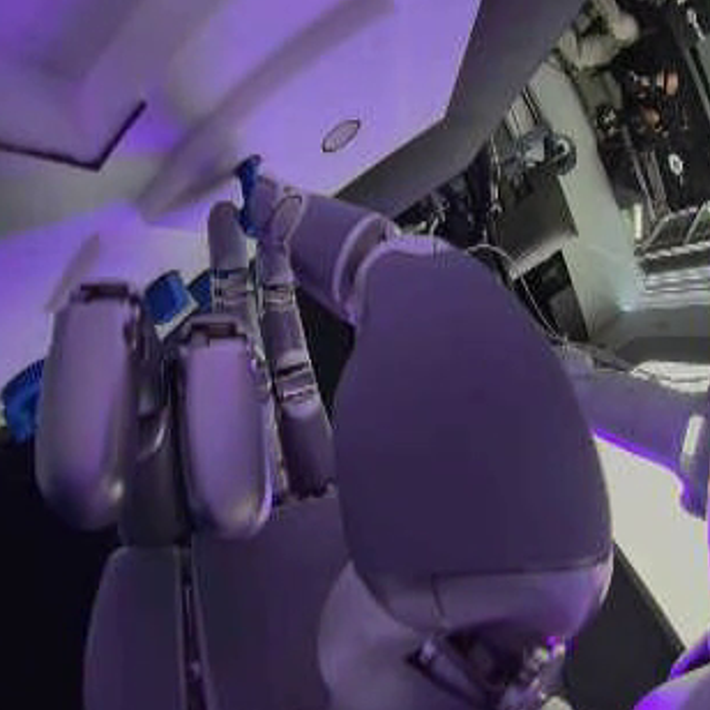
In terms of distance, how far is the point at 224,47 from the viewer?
5.8cm

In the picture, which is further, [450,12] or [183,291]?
[183,291]

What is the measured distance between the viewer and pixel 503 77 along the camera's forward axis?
199 millimetres

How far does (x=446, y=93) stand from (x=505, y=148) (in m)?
1.42

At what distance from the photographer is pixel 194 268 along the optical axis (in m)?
0.17

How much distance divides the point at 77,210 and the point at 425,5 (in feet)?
0.45

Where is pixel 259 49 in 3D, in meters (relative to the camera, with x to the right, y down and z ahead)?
(-0.027, -0.067, 0.066)

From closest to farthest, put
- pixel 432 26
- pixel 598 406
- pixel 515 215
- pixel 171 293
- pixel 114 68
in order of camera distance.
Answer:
pixel 114 68 → pixel 432 26 → pixel 171 293 → pixel 598 406 → pixel 515 215

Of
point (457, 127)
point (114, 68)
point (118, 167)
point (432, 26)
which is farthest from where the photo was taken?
point (457, 127)

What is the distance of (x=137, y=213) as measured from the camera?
95 mm

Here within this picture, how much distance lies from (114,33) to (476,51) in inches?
7.34

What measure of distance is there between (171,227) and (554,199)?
5.517 feet

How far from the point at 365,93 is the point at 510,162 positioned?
5.169 ft

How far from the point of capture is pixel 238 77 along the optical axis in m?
0.07

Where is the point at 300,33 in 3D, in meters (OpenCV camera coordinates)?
(-0.016, -0.074, 0.069)

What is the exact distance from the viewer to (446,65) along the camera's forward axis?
0.447ft

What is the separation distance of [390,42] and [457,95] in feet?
0.41

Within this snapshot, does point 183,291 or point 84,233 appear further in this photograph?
point 183,291

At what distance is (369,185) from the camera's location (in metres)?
0.28

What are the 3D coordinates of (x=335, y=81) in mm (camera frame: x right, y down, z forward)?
(-7, -82, 98)

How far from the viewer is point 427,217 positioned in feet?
4.53

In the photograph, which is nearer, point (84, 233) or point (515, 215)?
point (84, 233)

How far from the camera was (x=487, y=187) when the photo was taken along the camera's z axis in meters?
0.61
